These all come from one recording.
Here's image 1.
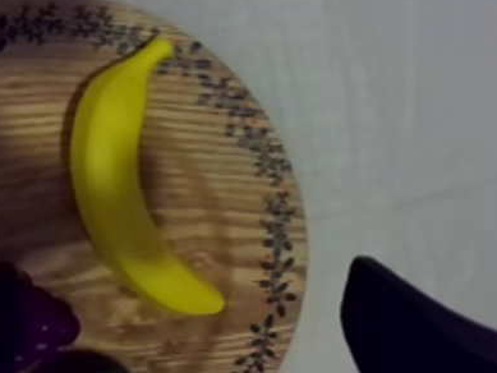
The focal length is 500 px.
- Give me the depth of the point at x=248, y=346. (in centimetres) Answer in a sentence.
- That's 32.0 cm.
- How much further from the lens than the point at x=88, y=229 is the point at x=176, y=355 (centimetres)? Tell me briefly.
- Around 5.4 cm, I think.
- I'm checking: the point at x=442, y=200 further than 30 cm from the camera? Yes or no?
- yes
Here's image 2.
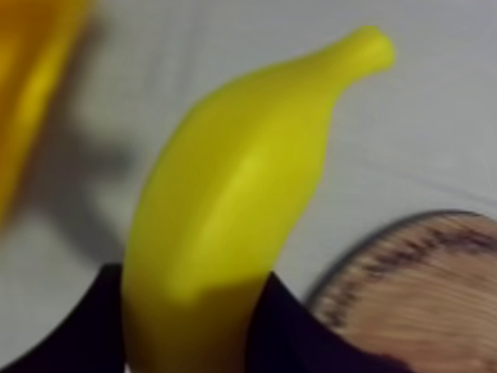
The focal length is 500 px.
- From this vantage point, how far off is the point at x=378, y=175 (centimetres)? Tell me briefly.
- Depth: 38.7 cm.
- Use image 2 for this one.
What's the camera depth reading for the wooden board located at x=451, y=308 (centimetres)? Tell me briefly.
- 40.3 cm from the camera.
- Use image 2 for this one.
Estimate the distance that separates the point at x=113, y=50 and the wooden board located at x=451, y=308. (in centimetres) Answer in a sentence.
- It's about 35.0 cm.
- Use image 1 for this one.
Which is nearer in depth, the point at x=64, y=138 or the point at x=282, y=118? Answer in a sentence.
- That's the point at x=64, y=138.
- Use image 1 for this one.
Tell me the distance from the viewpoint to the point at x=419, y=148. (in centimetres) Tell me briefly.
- 37.2 cm or so.
